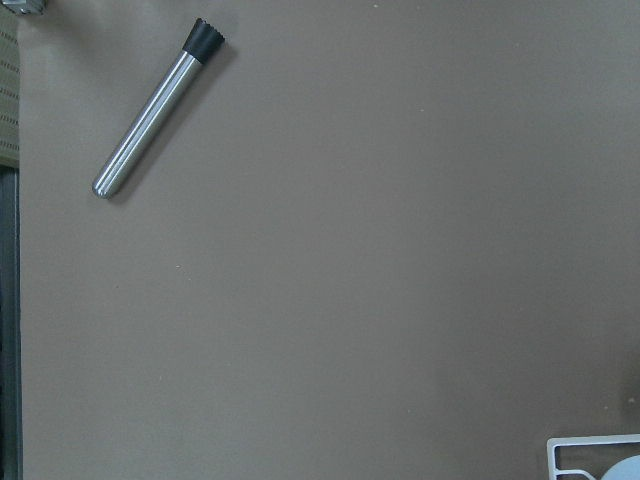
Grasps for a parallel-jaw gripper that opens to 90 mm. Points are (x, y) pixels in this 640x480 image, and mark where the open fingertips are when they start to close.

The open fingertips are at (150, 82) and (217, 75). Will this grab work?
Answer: Yes

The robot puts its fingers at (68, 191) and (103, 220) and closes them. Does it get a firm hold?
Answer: No

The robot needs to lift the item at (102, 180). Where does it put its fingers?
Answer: [[141, 102], [175, 127]]

